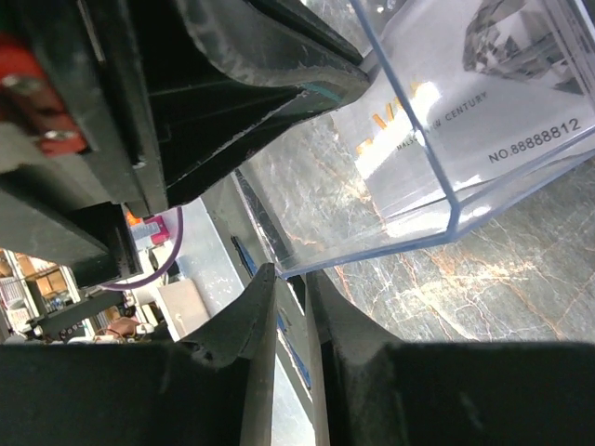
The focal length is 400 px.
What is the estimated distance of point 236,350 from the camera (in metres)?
0.070

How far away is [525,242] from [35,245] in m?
0.132

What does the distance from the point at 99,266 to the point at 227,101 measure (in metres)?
0.052

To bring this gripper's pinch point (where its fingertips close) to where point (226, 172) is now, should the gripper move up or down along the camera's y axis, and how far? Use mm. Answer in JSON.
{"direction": "up", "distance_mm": 34}

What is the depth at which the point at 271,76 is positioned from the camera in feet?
0.252

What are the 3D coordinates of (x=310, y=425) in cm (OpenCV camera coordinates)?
(1.4, 20.8, 41.1)

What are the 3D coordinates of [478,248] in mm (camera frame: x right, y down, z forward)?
(65, 9, 144)

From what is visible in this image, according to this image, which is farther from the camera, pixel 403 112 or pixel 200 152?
pixel 403 112

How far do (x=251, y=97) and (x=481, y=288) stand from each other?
0.360 ft

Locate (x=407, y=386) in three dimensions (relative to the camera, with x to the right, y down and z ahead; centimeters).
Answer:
(0.9, 1.3, 3.1)

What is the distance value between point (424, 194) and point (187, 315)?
587 millimetres

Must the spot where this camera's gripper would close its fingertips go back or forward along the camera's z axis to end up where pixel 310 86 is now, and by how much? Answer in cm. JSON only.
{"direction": "back", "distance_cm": 4.0}

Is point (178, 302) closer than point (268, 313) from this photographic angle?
No

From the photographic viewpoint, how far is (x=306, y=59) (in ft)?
0.305

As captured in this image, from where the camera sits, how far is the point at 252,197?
30.6cm

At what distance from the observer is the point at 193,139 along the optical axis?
0.336ft

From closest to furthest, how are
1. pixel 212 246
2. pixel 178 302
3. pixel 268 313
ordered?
pixel 268 313
pixel 212 246
pixel 178 302

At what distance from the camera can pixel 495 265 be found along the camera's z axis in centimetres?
14.1

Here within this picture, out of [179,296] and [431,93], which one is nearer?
[431,93]

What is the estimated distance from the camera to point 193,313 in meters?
0.670

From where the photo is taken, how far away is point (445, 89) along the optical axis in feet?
0.394

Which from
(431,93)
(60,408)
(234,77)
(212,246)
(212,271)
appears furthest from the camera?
(212,271)

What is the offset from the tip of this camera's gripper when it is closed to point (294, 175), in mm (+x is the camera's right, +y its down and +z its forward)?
(0, -47, 95)

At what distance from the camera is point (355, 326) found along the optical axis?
0.281ft

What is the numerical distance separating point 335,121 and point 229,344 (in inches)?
4.59

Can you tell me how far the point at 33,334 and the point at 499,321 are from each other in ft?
3.292

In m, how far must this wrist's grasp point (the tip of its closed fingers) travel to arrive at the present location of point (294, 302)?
0.180
